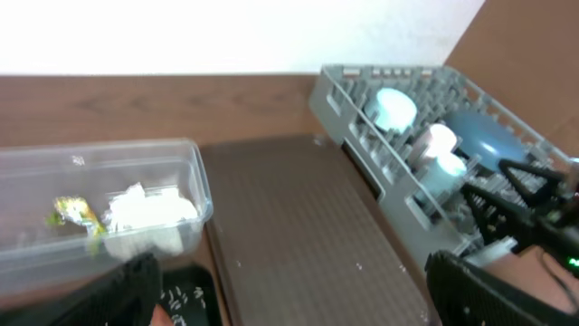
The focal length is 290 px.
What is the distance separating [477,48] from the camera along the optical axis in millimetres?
946

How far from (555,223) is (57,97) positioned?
779mm

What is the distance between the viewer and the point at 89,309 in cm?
6.5

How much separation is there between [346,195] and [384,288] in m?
0.17

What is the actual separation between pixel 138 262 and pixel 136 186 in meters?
0.36

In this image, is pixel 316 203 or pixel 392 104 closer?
pixel 316 203

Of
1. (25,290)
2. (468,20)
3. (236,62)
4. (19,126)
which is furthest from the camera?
(468,20)

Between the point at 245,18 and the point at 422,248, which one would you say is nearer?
the point at 422,248

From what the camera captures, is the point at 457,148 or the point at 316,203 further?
the point at 457,148

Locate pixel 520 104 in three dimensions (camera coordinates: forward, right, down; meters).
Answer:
(0.855, 0.673, -0.173)

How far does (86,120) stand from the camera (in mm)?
514

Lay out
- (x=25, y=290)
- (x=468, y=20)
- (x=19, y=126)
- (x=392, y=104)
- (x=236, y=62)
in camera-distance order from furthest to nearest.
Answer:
(x=468, y=20) → (x=236, y=62) → (x=392, y=104) → (x=19, y=126) → (x=25, y=290)

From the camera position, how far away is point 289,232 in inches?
18.31

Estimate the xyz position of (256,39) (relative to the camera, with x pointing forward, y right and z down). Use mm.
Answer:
(688, -83, -291)

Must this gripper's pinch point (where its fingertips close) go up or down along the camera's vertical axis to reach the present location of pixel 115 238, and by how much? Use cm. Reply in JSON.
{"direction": "down", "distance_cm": 4.5}

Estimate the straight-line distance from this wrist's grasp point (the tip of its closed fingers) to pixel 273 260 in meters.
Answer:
0.35

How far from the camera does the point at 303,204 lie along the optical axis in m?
0.51

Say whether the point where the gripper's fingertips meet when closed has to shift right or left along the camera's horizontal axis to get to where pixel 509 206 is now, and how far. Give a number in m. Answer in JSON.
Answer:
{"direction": "right", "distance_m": 0.255}

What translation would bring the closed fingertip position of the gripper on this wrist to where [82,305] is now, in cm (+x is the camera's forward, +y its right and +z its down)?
(-3.2, -4.4, -0.3)

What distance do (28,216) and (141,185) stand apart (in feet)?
0.45

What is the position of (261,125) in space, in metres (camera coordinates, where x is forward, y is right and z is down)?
(0.630, -0.064, -0.081)

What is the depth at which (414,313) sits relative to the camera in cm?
42.8

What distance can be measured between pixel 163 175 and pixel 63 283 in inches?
6.85

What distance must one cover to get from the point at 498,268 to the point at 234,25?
711 millimetres

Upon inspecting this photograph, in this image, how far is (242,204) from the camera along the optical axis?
0.48m

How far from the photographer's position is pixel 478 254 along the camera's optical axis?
418mm

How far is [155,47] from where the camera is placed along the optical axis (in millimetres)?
607
